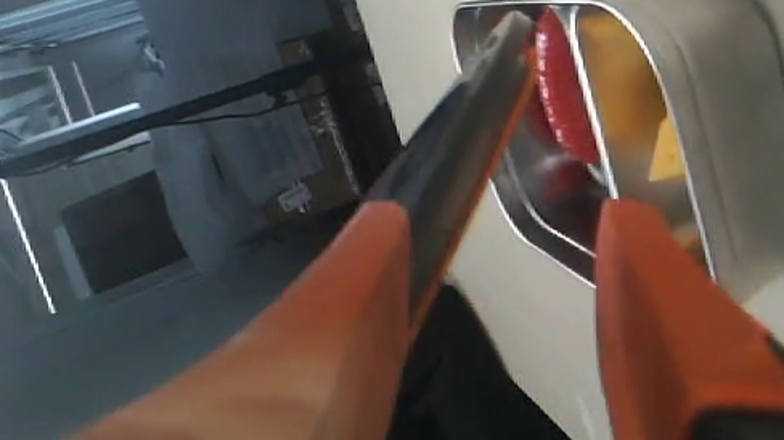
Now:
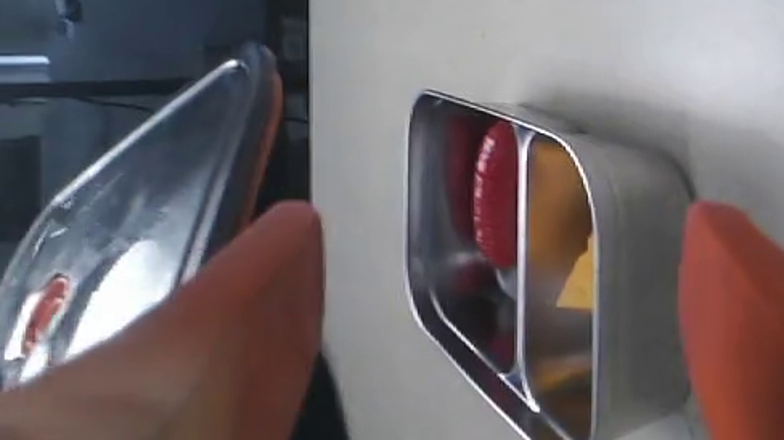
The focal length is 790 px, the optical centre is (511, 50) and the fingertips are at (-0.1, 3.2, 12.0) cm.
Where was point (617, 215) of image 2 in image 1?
[685, 64]
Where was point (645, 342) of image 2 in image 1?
[753, 190]
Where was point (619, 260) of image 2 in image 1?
[699, 110]
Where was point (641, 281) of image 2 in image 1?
[732, 126]
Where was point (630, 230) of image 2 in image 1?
[703, 74]
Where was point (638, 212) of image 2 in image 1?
[707, 54]
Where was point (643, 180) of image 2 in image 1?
[705, 18]
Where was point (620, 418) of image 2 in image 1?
[747, 273]
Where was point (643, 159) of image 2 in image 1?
out of view
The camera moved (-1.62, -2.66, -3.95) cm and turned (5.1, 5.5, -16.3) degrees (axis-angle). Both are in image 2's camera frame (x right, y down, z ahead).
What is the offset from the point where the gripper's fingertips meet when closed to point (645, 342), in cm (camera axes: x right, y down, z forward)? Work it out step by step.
In image 1: (753, 190)
Lens distortion: small
Without the rotation = (753, 190) rotated by (-5.1, -5.5, 16.3) degrees = (619, 311)
Shift in y = 311 − 342 = -31 px
Pixels from centre = 311 − 50 = 261 px
Depth = (focal length × move down − pixels from centre × move ahead) / shift = (790 × (-2.66) − 261 × (-3.95)) / (-31) = (-2101.4 − (-1030.95)) / (-31) = -1070.45 / (-31) = 34.5 cm
Right of the camera = (x − centre x) × depth / focal length = (645 − 511) × 34.5 / 790 = 5.9 cm
Down from the camera = (y − centre y) × depth / focal length = (342 − 50) × 34.5 / 790 = 12.8 cm
From the fingertips = (right, down, depth) − fingertips = (5.9, 12.8, 34.5) − (-0.1, 3.2, 12.0) = (6.0, 9.6, 22.5) cm
Between the fingers? no
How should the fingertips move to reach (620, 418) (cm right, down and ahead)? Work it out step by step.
In image 1: (747, 273)
Lens distortion: small
Without the rotation = (747, 273) rotated by (-5.1, -5.5, 16.3) degrees = (591, 393)
Shift in x = 591 − 620 = -29 px
Pixels from centre = 591 − 511 = 80 px
Depth = (focal length × move right − pixels from centre × move ahead) / shift = (790 × (-1.62) − 80 × (-3.95)) / (-29) = (-1279.8 − (-316)) / (-29) = -963.8 / (-29) = 33.2 cm
Right of the camera ≈ 4.5 cm
Down from the camera ≈ 15.3 cm
From the fingertips = (right, down, depth) − fingertips = (4.5, 15.3, 33.2) − (-0.1, 3.2, 12.0) = (4.6, 12.1, 21.2) cm
Between the fingers? no
